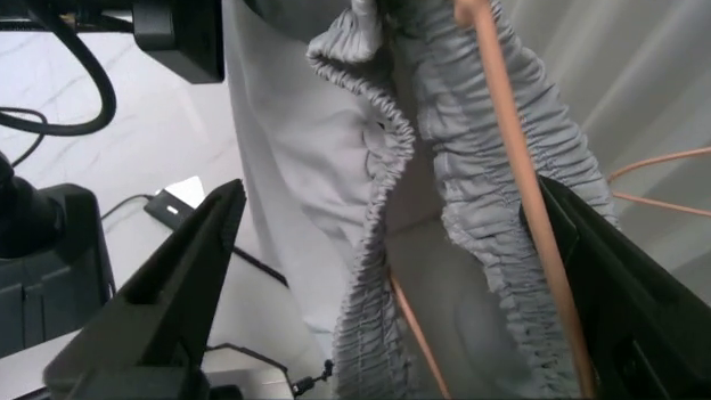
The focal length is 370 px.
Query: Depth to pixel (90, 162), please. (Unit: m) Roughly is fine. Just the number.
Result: 1.3
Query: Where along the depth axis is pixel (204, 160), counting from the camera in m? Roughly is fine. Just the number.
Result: 1.3
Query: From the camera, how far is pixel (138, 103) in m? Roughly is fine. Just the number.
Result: 1.5
